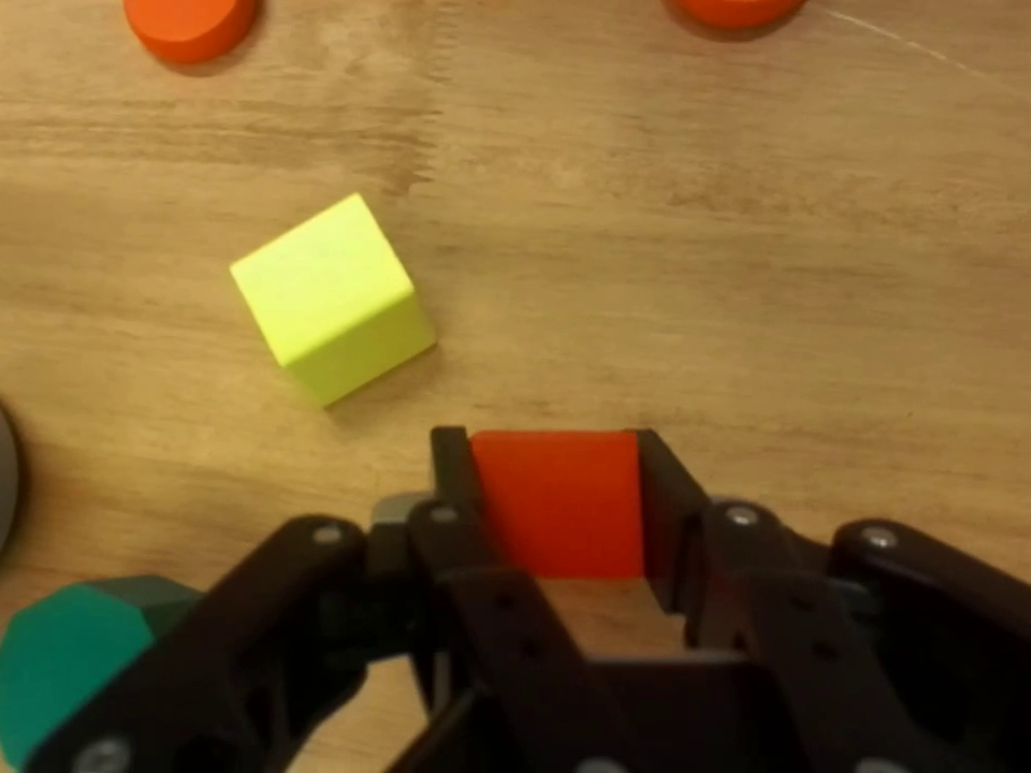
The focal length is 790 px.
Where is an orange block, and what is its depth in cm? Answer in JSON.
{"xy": [556, 476], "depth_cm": 15.6}
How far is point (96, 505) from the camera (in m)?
0.202
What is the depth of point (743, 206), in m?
0.191
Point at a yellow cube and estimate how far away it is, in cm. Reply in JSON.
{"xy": [323, 282], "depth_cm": 17.3}
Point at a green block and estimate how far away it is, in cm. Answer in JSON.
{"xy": [75, 637], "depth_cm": 15.5}
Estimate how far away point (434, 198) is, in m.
0.204
